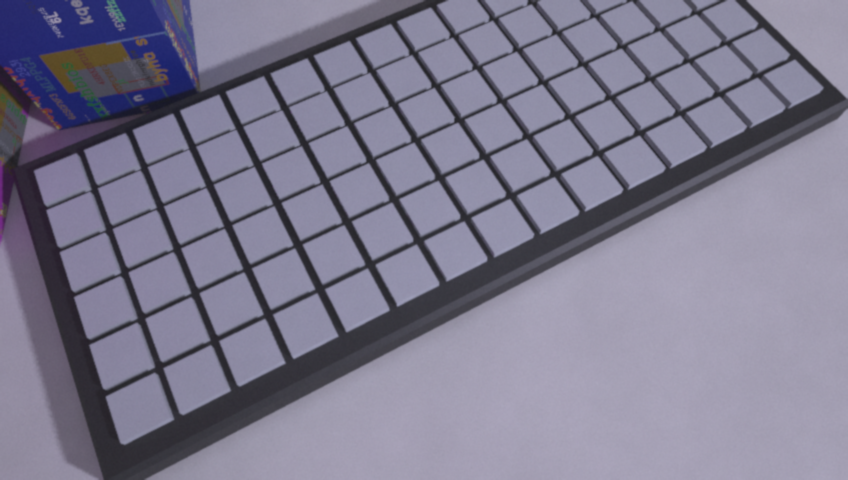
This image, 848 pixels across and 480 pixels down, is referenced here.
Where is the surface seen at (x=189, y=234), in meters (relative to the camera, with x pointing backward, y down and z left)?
(-0.229, -0.002, 0.083)

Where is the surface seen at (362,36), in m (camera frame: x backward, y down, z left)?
(-0.268, -0.084, 0.025)

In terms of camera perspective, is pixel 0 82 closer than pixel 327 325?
No

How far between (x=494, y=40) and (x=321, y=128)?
3.17 inches

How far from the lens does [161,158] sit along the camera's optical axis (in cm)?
24.6

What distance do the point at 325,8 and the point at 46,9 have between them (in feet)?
0.386

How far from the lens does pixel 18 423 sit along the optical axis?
21.8cm

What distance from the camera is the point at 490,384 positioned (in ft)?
0.727

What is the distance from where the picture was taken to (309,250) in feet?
0.741

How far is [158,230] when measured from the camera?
230mm

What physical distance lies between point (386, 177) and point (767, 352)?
14.7cm

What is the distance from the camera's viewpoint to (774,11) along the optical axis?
29.3 cm

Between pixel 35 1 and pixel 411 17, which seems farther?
pixel 411 17

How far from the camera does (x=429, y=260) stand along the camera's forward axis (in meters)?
0.227

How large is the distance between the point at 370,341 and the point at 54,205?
0.129 m

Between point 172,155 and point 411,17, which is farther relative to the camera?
point 411,17

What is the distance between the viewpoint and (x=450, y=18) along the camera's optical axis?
0.271 metres

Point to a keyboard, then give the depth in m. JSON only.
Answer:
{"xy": [382, 195], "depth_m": 0.235}
